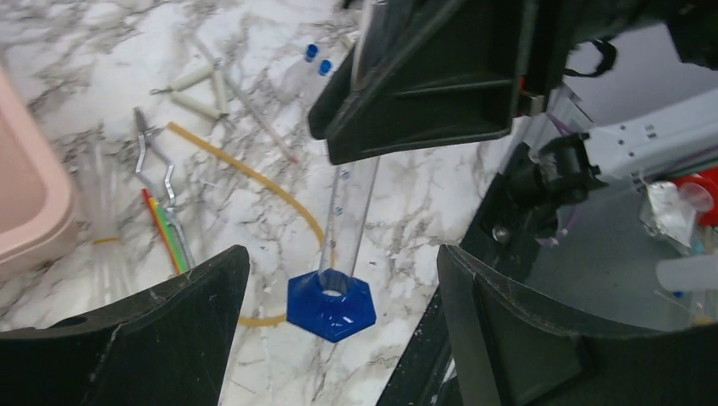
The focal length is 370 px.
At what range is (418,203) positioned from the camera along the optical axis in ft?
1.69

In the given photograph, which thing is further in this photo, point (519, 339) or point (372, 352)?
point (372, 352)

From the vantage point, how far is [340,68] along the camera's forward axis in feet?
0.52

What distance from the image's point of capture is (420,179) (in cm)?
52.8

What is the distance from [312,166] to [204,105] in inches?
5.54

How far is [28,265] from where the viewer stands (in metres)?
0.30

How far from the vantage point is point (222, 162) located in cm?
41.5

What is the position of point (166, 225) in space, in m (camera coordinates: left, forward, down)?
(0.197, 0.366, 0.018)

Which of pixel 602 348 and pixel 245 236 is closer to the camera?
pixel 602 348

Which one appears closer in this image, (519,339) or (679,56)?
(519,339)

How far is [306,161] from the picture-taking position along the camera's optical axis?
45.9cm

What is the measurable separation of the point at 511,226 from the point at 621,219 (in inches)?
11.78

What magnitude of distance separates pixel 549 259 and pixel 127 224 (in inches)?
23.01

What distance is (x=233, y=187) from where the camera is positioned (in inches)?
16.23

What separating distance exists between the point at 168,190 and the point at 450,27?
1.119ft

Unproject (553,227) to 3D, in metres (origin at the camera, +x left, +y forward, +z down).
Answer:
(-0.309, 0.591, 0.032)

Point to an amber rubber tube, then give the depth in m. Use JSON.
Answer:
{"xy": [245, 170], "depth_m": 0.421}

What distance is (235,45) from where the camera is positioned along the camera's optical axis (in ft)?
1.52
